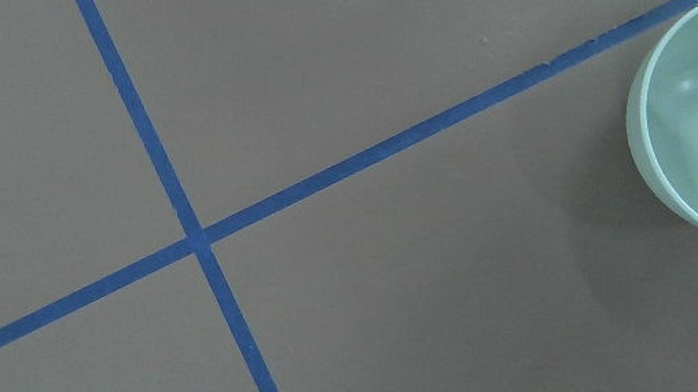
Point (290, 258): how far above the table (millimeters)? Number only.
0
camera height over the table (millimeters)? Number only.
379
